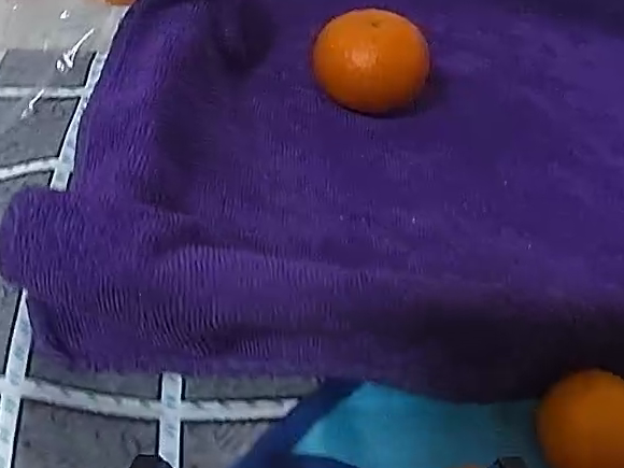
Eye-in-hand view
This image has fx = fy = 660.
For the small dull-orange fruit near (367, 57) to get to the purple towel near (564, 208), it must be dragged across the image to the right.
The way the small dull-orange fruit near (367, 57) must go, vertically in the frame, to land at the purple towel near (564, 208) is down.
